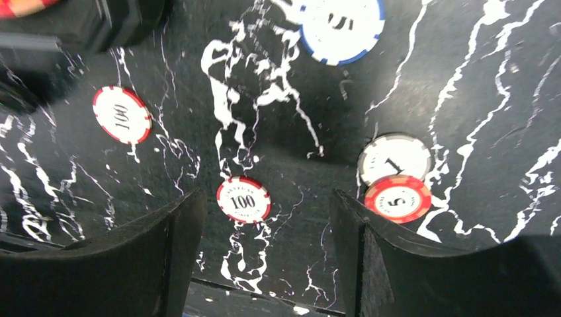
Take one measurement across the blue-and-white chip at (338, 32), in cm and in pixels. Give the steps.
True span ≈ 3.8 cm
Edge pixels: (300, 32), (380, 32)
Span in pixels = 380 - 300 = 80 px
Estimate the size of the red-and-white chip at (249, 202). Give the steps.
True span ≈ 4.0 cm
Edge pixels: (218, 187), (268, 212)
Span in pixels = √((268 - 218)² + (212 - 187)²) = 56 px
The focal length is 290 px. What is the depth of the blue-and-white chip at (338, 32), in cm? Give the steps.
Distance from the camera = focal length · true span / span in pixels = 290 · 3.8 / 80 = 13.8 cm
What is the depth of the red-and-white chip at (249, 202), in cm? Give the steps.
Distance from the camera = focal length · true span / span in pixels = 290 · 4.0 / 56 = 20.7 cm
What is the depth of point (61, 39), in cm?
11.3
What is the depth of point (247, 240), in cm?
23.0
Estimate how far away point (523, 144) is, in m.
0.151
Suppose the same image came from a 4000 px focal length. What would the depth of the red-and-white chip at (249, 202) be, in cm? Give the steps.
Distance from the camera = focal length · true span / span in pixels = 4000 · 4.0 / 56 = 285.7 cm
